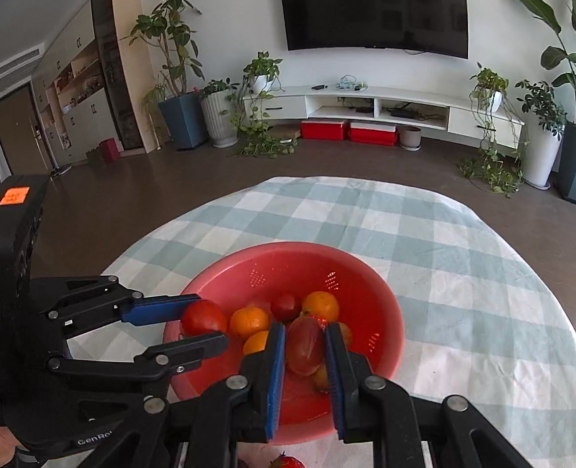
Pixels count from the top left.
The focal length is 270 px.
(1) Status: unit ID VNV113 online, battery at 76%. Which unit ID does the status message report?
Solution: VNV113
(2) From where this photo was taken, how far away is the big red tomato near x=203, y=317?
Solution: 163 millimetres
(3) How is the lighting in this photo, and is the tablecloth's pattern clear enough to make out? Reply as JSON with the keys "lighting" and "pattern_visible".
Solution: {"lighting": "soft indoor light", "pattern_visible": true}
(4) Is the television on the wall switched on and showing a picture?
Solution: No, the screen is dark.
(5) what depth is the dark red oblong fruit near x=305, y=345 at
Solution: 116 millimetres
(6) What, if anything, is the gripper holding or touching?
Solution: A dark red oval fruit
